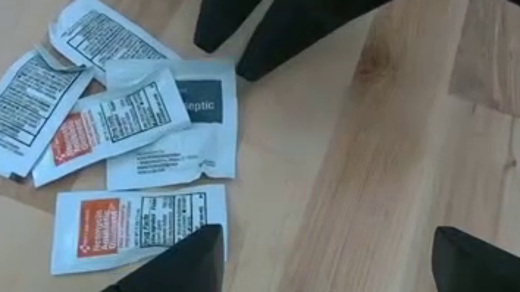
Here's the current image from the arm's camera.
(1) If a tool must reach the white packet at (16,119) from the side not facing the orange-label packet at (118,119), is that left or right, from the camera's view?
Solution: left
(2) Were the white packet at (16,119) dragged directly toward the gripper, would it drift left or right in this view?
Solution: right
